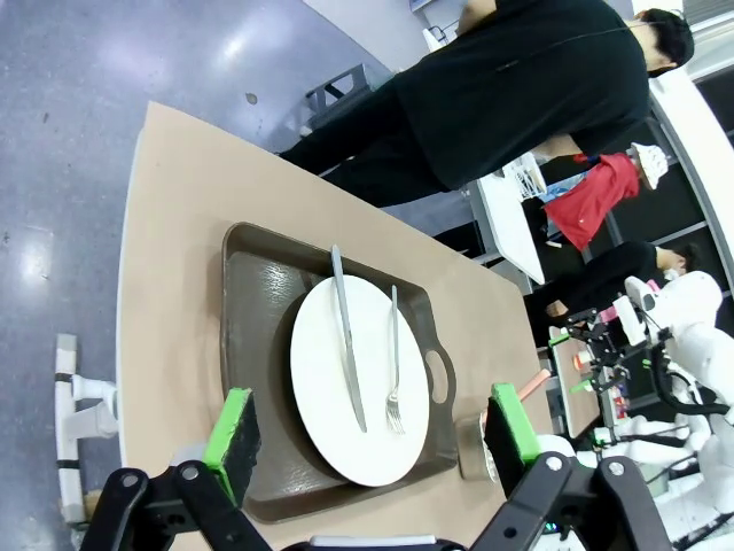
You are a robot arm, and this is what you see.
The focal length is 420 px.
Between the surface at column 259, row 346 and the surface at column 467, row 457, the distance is 41 cm.
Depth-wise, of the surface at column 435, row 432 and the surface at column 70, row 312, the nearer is the surface at column 435, row 432.
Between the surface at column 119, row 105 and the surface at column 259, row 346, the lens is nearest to the surface at column 259, row 346.
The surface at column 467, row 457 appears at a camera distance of 62 cm.
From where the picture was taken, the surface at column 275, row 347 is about 41 cm away.
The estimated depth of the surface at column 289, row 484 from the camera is 36 cm.
